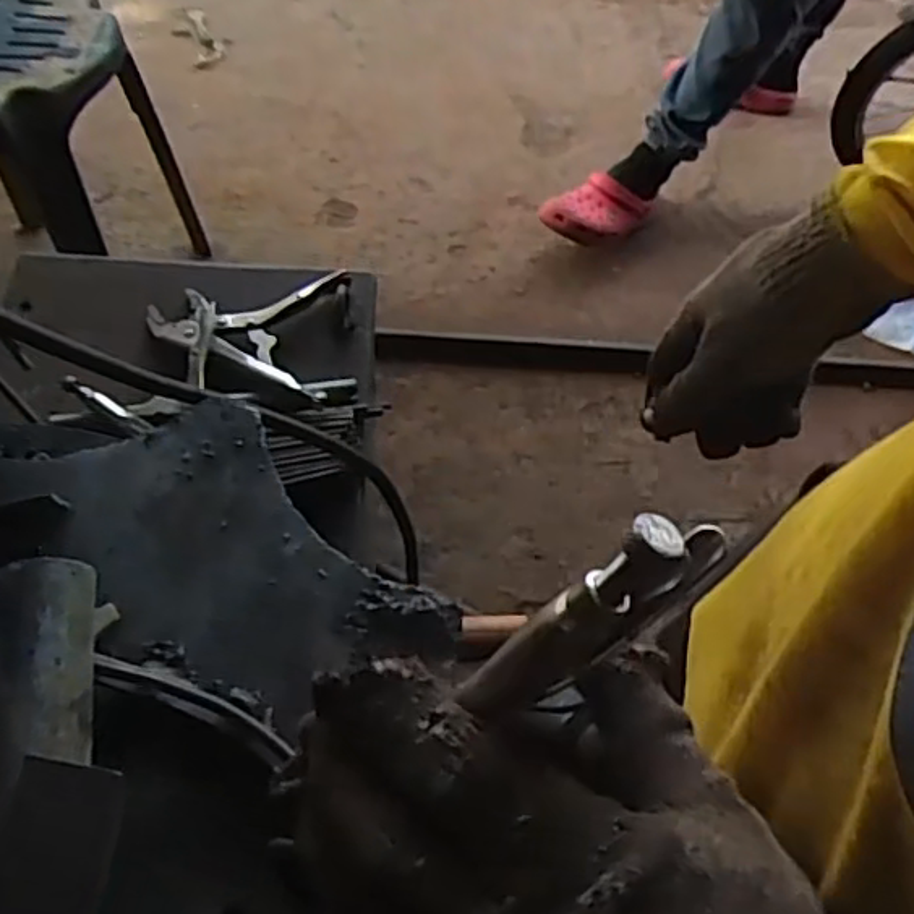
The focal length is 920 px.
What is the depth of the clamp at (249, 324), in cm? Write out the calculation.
Opposite edges: (146, 309), (350, 283)
True size ≈ 17.5 cm
Apparent size = √((350 − 146)² + (309 − 283)²) = 206 px
Depth = focal length × true size ÷ apparent size = 920 × 17.5 ÷ 206 = 78.2 cm
